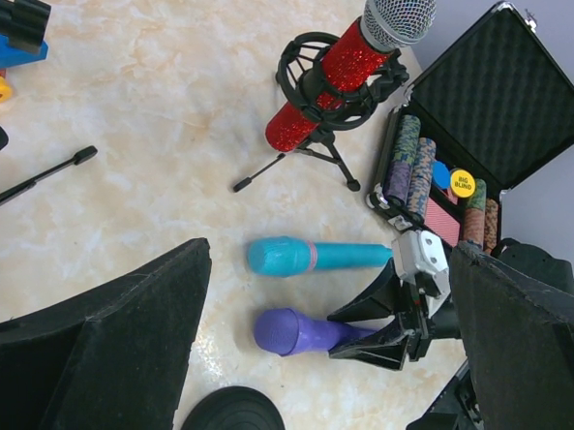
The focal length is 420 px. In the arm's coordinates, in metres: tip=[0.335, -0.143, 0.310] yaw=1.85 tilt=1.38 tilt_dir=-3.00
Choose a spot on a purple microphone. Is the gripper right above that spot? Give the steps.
Purple microphone: pixel (291, 333)
Where the gripper would land: (122, 343)
Gap right in the picture: about 0.144 m
Gap up in the picture: about 0.016 m
Picture right, in the arm's axes = (cos(yaw), sin(yaw)) = (cos(1.85), sin(1.85)) = (-0.276, 0.961)
Picture up, in the arm's axes = (-sin(yaw), cos(yaw)) = (-0.961, -0.276)
Move = gap right * picture right + gap up * picture up = 0.144 * (-0.276, 0.961) + 0.016 * (-0.961, -0.276) = (-0.055, 0.134) m
New position = tip + move = (0.335, -0.143) + (-0.055, 0.134) = (0.280, -0.009) m
Distance to move = sqrt((-0.055)^2 + 0.134^2) = 0.145 m
Lined up (within 0.02 m)? 0.145 >= 0.02, so no
